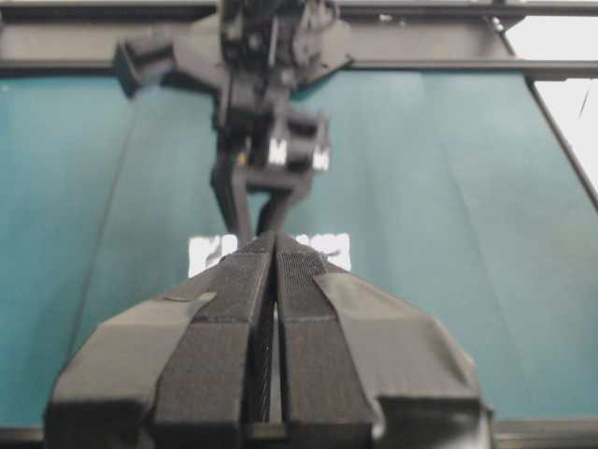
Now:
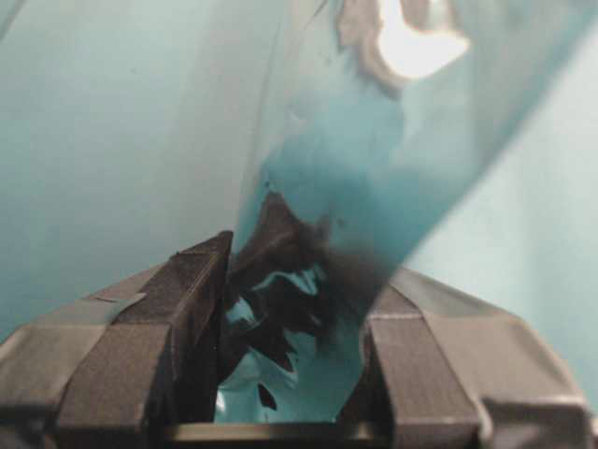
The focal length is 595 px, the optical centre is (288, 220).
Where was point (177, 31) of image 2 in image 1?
[214, 252]
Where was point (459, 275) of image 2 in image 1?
hidden
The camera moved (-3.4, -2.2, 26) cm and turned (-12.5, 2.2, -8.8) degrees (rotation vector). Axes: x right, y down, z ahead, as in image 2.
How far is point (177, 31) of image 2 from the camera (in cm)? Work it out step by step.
In image 1: (214, 252)
Lens distortion: small
Corrected for the turn = (214, 252) rotated by (12.5, -2.2, 8.8) degrees = (195, 108)
Disparity in y = 108 - 31 = 77 px
Pixels from centre = 108 - 220 = -112 px
Depth = (focal length * move down - pixels from centre * move ahead) / disparity = (595 * (-2.2) - (-112) * 26) / 77 = (-1309 - (-2912)) / 77 = 1603 / 77 = 20.8 cm
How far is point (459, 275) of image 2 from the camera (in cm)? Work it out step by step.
In image 1: hidden, so can't triangulate
Depth: about 17.1 cm
